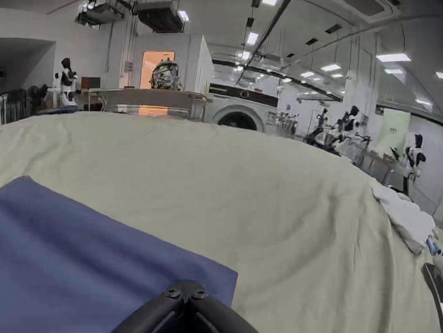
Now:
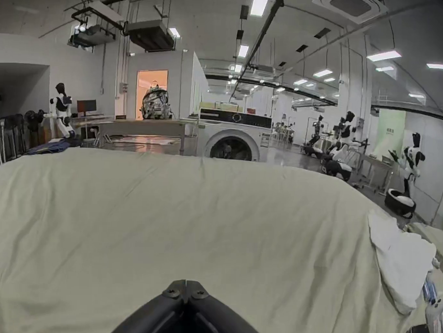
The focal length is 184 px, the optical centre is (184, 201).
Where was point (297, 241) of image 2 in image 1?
[309, 180]
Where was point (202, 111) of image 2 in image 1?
[211, 86]
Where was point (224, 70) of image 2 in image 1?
[232, 56]
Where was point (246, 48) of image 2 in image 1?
[255, 36]
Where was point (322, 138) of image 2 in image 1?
[325, 130]
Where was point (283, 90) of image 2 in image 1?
[289, 81]
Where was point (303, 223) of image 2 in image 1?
[312, 171]
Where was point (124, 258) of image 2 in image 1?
[148, 169]
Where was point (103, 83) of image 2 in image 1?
[108, 61]
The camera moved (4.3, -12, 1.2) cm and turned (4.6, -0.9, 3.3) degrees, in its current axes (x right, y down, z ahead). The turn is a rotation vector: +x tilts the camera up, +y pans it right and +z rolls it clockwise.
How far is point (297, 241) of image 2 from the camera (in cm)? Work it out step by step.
In image 1: (309, 180)
Lens distortion: too large to triangulate
Depth by eye ≈ 33.6 cm
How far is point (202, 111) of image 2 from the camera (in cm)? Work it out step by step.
In image 1: (211, 86)
Lens distortion: too large to triangulate
Depth by eye ≈ 133.4 cm
